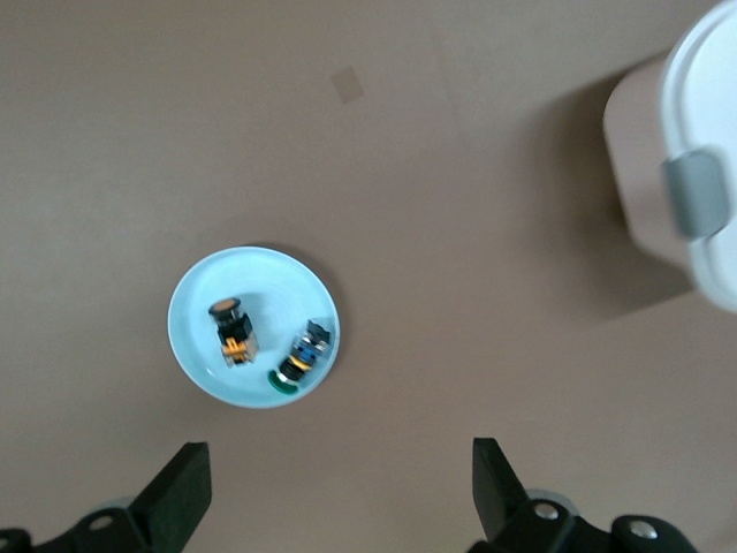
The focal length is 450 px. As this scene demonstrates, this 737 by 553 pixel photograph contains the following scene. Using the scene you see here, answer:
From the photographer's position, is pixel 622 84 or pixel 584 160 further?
pixel 584 160

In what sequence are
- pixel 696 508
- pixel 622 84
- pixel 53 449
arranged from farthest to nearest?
pixel 696 508 → pixel 53 449 → pixel 622 84

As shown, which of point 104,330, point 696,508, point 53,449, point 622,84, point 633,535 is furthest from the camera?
point 696,508

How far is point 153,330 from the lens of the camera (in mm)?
502

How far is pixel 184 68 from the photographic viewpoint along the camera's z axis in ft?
1.424

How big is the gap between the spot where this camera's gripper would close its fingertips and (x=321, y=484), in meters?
0.442

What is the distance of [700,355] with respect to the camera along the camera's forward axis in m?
0.527

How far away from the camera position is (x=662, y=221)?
0.376 meters

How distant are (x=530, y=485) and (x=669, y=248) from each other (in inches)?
13.54

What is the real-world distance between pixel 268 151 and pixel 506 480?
410 mm

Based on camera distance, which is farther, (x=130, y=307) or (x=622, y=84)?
(x=130, y=307)

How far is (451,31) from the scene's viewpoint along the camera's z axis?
43.2 centimetres

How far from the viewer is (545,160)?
1.527 feet

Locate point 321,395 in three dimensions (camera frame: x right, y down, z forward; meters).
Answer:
(-0.059, 0.135, 0.528)

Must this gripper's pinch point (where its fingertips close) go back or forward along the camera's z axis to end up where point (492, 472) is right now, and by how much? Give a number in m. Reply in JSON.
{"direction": "back", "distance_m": 0.040}

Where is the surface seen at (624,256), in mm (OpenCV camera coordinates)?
(282, -28, 494)

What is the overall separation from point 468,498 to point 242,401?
1.023 feet

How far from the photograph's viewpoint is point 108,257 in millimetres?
479

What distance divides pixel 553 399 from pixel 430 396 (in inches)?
5.91

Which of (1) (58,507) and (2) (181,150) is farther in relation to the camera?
(1) (58,507)

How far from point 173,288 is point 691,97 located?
49.6 cm

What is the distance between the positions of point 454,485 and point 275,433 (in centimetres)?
23.5

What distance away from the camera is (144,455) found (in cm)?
54.2

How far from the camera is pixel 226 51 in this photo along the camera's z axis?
1.414 feet

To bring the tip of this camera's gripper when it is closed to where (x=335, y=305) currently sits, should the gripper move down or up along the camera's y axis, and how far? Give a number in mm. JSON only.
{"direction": "up", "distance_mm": 35}

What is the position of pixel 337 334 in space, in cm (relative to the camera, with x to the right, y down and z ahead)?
(-3.7, 5.8, 48.7)

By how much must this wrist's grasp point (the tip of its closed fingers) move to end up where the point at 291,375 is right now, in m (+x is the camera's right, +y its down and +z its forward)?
(-0.076, 0.039, 0.318)
